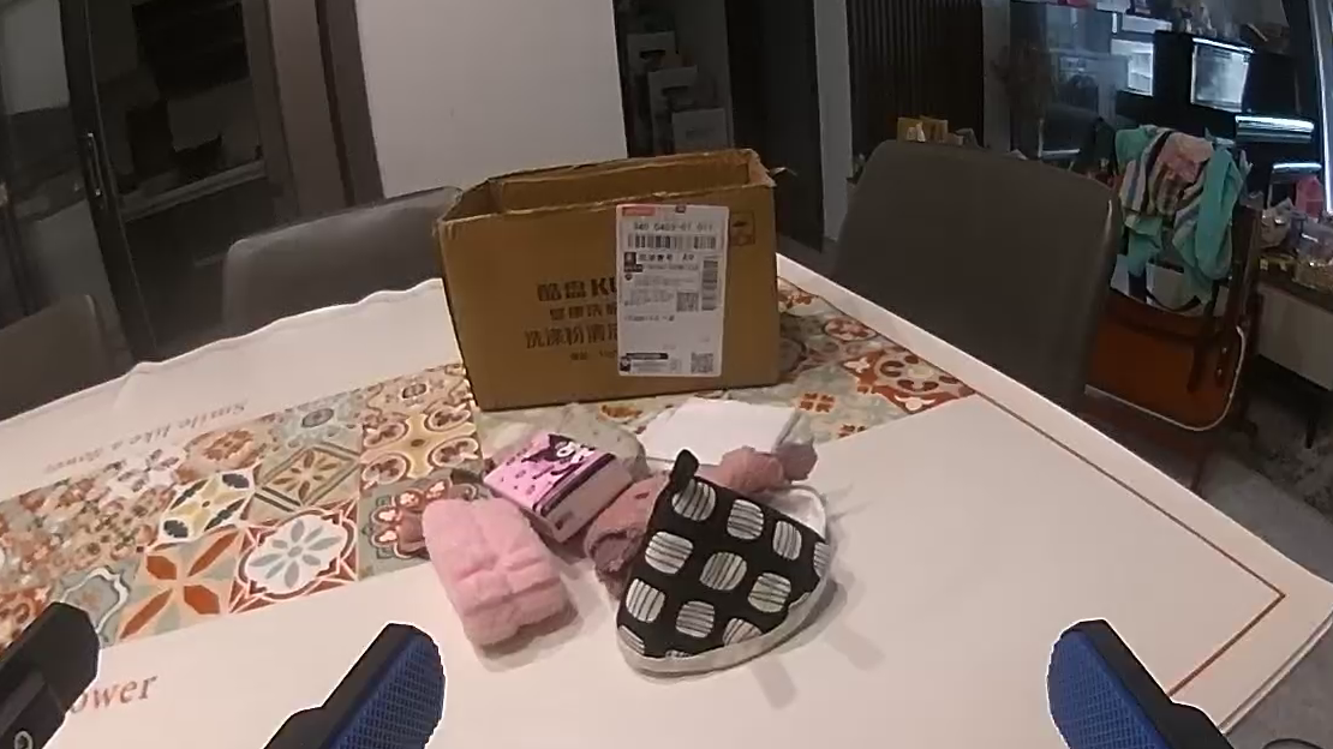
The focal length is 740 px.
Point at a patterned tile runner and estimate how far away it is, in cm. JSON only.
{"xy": [296, 503], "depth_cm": 43.7}
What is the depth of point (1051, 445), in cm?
43.9
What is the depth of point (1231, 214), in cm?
112.8
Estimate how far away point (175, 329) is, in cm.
283.9
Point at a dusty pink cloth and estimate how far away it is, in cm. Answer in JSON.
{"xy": [495, 568], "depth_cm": 31.5}
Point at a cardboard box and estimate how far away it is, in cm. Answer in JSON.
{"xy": [575, 270], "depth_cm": 47.9}
